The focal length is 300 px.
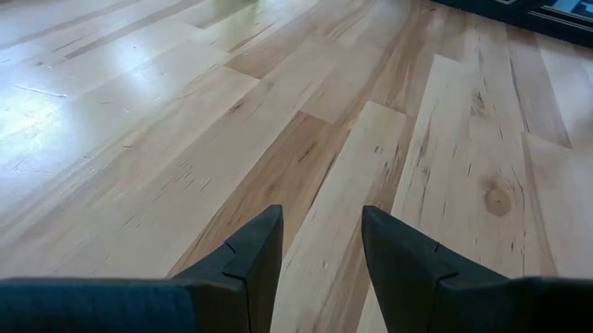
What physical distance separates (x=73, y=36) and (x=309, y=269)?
0.28 m

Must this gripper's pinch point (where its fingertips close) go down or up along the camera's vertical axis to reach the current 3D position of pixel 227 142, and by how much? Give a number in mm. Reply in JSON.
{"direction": "up", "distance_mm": 37}

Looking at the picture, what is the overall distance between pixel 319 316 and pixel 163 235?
3.37 inches

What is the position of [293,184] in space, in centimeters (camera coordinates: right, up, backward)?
(-0.3, -0.9, -18.5)

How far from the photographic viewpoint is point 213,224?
159 mm

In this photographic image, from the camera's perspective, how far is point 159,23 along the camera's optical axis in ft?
0.97

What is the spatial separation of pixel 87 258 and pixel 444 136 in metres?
0.25

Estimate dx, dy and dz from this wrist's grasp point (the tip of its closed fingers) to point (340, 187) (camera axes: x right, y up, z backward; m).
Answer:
(0.016, 0.008, -0.080)

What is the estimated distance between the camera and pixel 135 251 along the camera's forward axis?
0.14 metres

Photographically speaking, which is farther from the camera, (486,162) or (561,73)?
(561,73)

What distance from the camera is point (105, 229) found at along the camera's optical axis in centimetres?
14.8

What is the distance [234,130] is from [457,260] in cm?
17.0

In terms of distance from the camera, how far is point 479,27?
44.3cm

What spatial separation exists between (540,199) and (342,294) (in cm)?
16.9

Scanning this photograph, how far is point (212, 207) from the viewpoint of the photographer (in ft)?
0.54

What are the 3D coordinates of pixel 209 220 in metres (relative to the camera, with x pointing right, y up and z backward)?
(-0.047, -0.027, -0.160)

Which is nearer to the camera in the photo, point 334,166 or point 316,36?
point 334,166

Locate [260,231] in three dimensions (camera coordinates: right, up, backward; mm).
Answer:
(-10, -17, -81)

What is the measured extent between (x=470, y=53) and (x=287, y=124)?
0.29 m

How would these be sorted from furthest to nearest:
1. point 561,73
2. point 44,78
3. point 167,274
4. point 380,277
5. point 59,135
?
point 561,73 > point 44,78 > point 59,135 > point 167,274 > point 380,277

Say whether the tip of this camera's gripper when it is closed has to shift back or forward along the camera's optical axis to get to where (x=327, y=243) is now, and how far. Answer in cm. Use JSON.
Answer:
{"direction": "forward", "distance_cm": 5.2}

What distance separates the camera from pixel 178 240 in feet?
0.49

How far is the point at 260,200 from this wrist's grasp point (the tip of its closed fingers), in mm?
72

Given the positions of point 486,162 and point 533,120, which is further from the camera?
point 533,120

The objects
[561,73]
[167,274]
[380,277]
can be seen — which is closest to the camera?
[380,277]

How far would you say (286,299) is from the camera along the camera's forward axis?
139 mm

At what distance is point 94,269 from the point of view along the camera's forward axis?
5.29 inches
